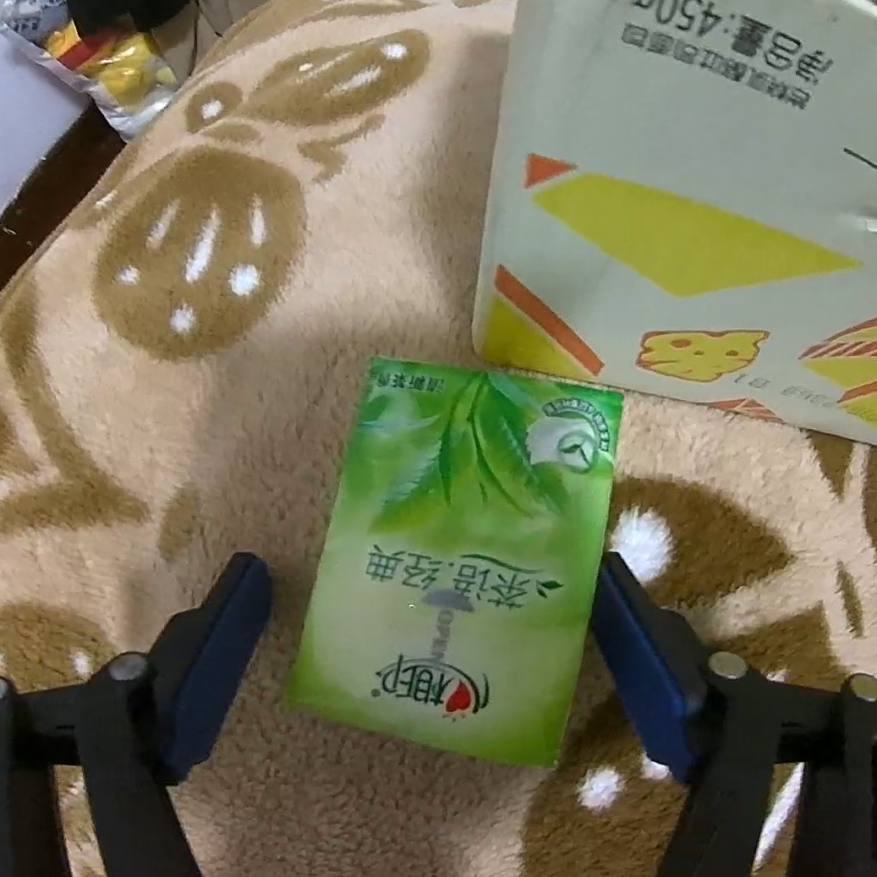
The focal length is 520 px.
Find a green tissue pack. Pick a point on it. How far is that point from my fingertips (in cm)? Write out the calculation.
Where the fingertips would meet: at (426, 559), depth ≈ 13.1 cm
Green tissue pack: at (465, 558), depth ≈ 8.8 cm
Ahead = object depth - fingertip depth = 8.8 - 13.1 = -4.3 cm
Right of the fingertips ≈ 0.7 cm
Down from the fingertips ≈ -1.2 cm
Total distance = √(ahead² + right² + down²) = √((-4.3)² + 0.7² + (-1.2)²) = 4.5 cm
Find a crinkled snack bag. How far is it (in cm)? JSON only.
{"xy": [97, 55], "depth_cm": 53.9}
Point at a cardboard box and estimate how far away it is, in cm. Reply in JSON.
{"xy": [757, 194], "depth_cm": 5.8}
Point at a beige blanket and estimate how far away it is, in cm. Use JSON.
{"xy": [97, 414], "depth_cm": 14.6}
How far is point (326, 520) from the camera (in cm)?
12.8
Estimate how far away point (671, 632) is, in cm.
8.1
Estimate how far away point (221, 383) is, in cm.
14.7
